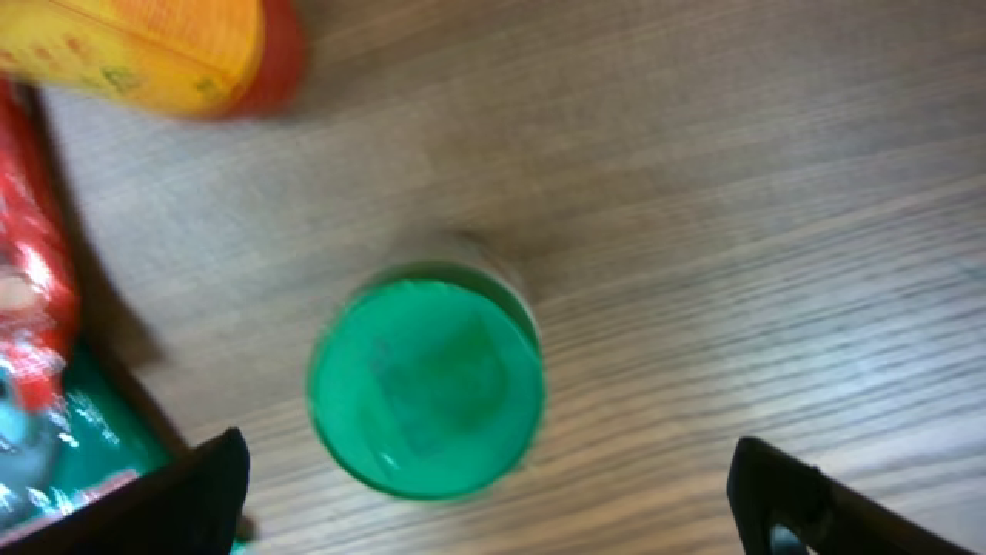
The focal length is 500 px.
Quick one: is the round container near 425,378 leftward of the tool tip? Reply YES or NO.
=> YES
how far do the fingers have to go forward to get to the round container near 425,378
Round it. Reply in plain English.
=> It's 3 centimetres.
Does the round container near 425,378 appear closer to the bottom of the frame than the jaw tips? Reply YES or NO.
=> NO.
